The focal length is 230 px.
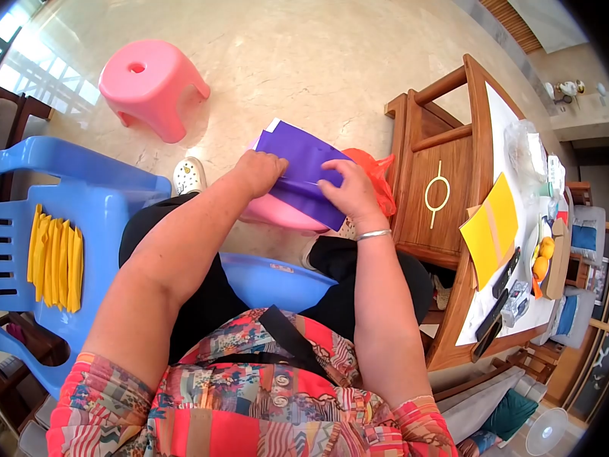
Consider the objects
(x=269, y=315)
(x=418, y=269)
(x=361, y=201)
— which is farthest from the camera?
(x=418, y=269)

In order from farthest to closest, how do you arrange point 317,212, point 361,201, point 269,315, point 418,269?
point 317,212
point 418,269
point 361,201
point 269,315

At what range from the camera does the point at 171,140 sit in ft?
2.46

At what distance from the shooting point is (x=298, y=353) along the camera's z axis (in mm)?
288

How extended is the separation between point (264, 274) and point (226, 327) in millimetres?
193

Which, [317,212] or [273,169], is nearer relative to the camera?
[273,169]

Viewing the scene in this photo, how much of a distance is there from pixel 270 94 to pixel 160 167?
20.78 inches

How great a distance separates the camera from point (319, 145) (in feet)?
1.81

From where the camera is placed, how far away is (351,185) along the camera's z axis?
416 millimetres

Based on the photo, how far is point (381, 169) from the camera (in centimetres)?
78.4

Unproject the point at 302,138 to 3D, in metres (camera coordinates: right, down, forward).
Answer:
(-0.002, -0.221, 0.546)

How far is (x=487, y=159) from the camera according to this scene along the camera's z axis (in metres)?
0.41

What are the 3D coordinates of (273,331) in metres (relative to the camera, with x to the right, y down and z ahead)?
(-0.040, 0.138, 0.289)

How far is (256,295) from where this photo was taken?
462mm

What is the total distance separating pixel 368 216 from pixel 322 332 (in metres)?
0.21

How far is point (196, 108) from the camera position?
782mm

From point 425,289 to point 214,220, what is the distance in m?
0.45

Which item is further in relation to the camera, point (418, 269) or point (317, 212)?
point (317, 212)

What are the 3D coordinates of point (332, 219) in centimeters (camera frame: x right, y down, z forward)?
(6.9, -2.1, 57.0)

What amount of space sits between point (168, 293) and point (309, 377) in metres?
0.19

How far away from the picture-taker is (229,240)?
32.33 inches

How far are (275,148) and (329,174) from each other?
5.65 inches

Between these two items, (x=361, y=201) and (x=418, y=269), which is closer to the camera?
(x=361, y=201)
